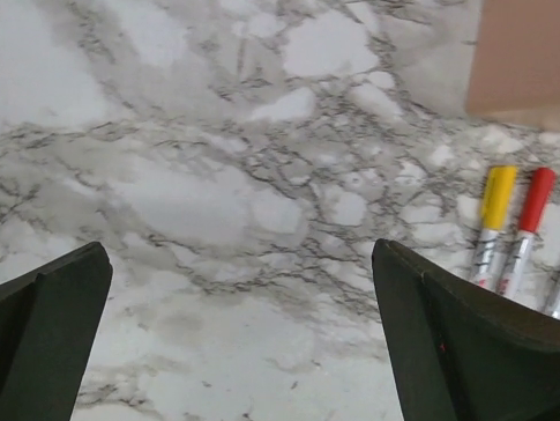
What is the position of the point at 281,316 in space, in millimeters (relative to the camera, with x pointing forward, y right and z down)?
(284, 0, 65)

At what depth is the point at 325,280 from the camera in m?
0.28

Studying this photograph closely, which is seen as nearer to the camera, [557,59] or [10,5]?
[557,59]

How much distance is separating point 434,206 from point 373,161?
5.0 centimetres

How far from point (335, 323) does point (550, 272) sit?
0.15 m

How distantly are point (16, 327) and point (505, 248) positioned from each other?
291 mm

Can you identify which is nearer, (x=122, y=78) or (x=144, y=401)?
(x=122, y=78)

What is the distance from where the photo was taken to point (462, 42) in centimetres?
28.0

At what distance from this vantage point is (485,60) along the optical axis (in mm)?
269

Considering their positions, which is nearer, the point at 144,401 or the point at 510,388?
the point at 510,388

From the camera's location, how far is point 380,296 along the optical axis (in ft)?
0.48

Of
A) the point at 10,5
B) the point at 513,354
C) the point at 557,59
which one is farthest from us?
the point at 10,5

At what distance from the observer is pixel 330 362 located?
29.3 centimetres

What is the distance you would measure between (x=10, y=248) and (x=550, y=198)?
1.106 ft

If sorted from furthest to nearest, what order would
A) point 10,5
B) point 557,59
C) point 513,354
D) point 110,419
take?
point 110,419 → point 10,5 → point 557,59 → point 513,354

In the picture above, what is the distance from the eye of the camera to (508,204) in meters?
0.30

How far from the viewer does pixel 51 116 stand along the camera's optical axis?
0.813 feet

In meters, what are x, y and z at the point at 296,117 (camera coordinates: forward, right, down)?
(0.270, 0.009, -0.056)

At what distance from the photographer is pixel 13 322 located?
0.291 feet

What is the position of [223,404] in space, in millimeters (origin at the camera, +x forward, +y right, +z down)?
(285, -36, 121)

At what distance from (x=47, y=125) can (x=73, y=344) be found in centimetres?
17.2

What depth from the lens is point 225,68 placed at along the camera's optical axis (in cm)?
26.0

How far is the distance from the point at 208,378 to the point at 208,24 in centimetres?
21.2
